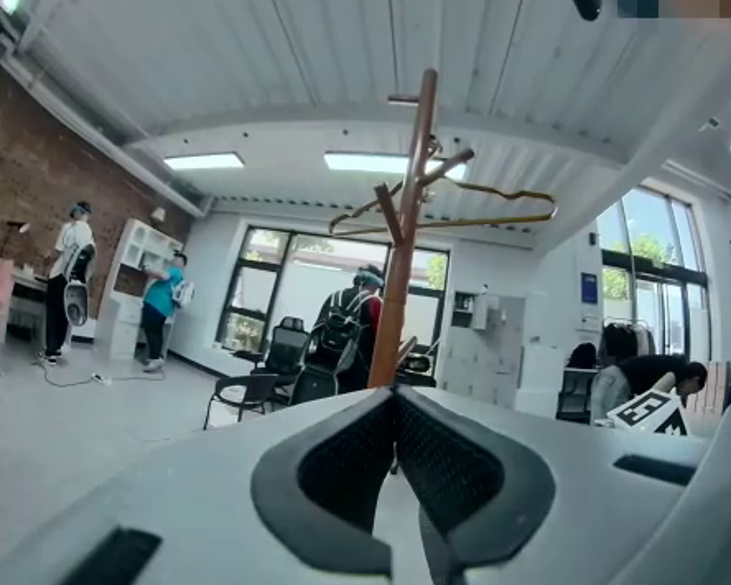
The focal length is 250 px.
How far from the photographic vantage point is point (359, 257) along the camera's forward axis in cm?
376.0

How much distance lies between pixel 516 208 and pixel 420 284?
165.9 centimetres

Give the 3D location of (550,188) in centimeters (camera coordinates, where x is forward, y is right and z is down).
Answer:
(206.9, 194.7, -106.0)

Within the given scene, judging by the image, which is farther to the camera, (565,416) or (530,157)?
(565,416)

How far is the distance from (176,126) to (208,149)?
54.0 cm

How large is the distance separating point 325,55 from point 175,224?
376.7 centimetres

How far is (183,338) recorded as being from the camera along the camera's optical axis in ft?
12.121

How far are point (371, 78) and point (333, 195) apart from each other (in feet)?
6.287

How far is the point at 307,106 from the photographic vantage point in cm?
174.8

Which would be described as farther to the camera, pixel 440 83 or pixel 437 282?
pixel 437 282

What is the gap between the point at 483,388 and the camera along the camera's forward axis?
2.465m

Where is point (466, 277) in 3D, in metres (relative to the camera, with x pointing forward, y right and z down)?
(3.213, 1.376, -0.186)

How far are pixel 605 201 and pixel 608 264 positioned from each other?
2147mm

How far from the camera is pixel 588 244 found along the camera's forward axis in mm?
2921

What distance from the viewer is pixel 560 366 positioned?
7.598 feet

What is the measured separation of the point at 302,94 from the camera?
1.662 m

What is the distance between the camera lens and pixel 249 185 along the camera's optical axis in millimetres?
3389

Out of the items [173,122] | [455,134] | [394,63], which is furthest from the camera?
[173,122]

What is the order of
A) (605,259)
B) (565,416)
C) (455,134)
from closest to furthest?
(455,134) → (565,416) → (605,259)

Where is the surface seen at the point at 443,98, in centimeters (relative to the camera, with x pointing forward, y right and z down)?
(145.7, 56.5, -143.4)

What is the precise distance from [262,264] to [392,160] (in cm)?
295.4

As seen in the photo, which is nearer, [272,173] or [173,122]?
[173,122]

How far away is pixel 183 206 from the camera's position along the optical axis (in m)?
3.505
